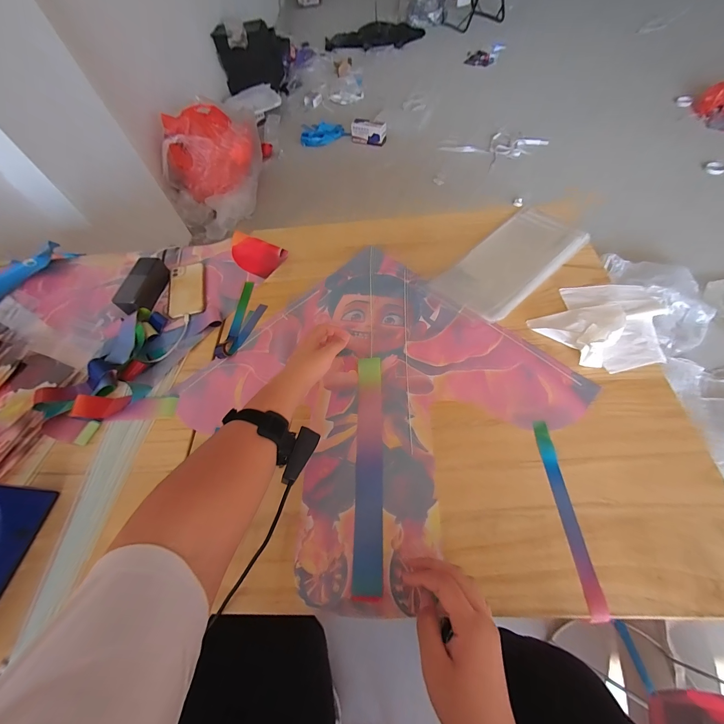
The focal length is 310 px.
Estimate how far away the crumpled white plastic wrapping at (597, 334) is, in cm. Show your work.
Edge pixels: (527, 326), (655, 331)
Real span ~ 23.3 cm
Span in the image = sqrt((655 - 527)**2 + (331 - 326)**2) = 128 px
Distance = focal length * real span / span in the image = 310 * 23.3 / 128 = 56.4 cm
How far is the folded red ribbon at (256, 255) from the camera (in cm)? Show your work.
Edge pixels: (232, 237), (285, 258)
Real span ~ 14.0 cm
Span in the image = sqrt((285 - 232)**2 + (258 - 237)**2) = 57 px
Distance = focal length * real span / span in the image = 310 * 14.0 / 57 = 76.1 cm
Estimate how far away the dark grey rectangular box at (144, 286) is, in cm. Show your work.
Edge pixels: (160, 258), (125, 314)
Real span ~ 14.5 cm
Span in the image = sqrt((160 - 125)**2 + (314 - 258)**2) = 66 px
Distance = focal length * real span / span in the image = 310 * 14.5 / 66 = 68.1 cm
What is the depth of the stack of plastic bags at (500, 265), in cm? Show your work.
Edge pixels: (430, 286), (589, 238)
Real span ~ 35.2 cm
Span in the image = sqrt((589 - 430)**2 + (286 - 238)**2) = 166 px
Distance = focal length * real span / span in the image = 310 * 35.2 / 166 = 65.7 cm
